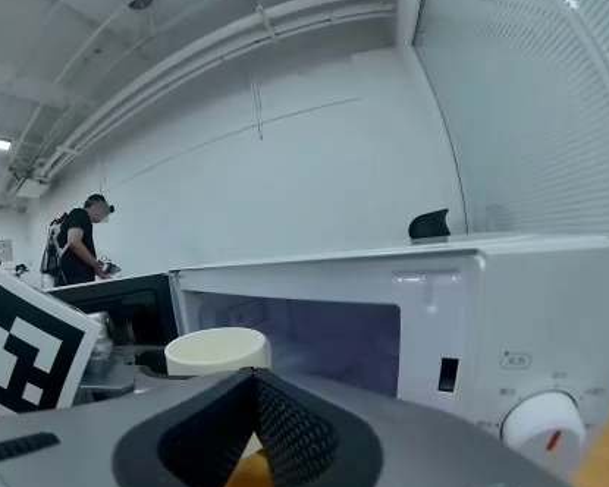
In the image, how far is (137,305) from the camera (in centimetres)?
24.1

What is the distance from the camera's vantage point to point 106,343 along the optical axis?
100mm

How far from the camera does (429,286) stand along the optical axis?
0.13m

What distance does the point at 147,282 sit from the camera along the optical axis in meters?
0.25

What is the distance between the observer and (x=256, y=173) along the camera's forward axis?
6.528ft

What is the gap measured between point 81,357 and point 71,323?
1.7 cm

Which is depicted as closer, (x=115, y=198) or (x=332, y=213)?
(x=332, y=213)

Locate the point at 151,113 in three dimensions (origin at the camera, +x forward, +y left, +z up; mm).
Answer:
(2217, 1839, 1737)

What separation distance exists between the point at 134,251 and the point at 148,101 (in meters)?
1.79

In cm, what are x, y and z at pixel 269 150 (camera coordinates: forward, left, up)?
(197.0, 29.9, 86.2)

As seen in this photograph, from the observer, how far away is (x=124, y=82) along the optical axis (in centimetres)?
193.9

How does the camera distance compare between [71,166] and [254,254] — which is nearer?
[254,254]

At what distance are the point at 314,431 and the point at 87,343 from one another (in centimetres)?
10.5

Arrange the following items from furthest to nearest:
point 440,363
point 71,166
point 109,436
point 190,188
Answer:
1. point 71,166
2. point 190,188
3. point 440,363
4. point 109,436

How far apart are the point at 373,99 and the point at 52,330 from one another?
2.26 metres

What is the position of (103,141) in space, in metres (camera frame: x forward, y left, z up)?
(2.359, 2.899, 1.663)

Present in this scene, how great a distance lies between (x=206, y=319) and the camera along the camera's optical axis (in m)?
0.32

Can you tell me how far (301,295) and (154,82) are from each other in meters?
2.65

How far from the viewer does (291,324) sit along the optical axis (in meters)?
0.50

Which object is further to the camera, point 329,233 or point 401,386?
point 329,233

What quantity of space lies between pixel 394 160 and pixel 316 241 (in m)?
0.90

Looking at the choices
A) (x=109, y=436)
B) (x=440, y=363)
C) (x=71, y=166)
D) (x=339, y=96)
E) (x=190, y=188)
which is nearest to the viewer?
(x=109, y=436)

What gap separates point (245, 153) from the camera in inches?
79.14
